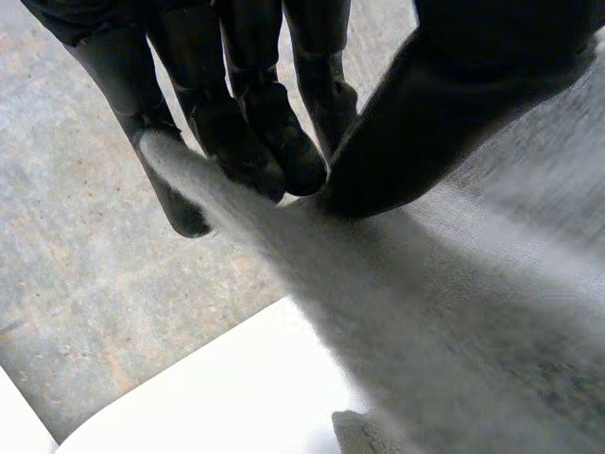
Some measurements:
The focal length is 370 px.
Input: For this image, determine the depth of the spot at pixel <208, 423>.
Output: Seen from the camera, the spot at pixel <208, 423> lies at a depth of 0.328 m.
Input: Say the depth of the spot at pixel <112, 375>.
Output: The depth of the spot at pixel <112, 375> is 0.440 m.
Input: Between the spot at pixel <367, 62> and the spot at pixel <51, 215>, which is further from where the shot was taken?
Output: Comparing the spot at pixel <51, 215> with the spot at pixel <367, 62>, the object at greater depth is the spot at pixel <367, 62>.
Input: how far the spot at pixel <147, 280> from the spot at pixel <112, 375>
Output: The spot at pixel <147, 280> and the spot at pixel <112, 375> are 0.120 m apart.
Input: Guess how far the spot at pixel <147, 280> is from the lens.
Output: Measured from the camera, the spot at pixel <147, 280> is 0.449 m away.
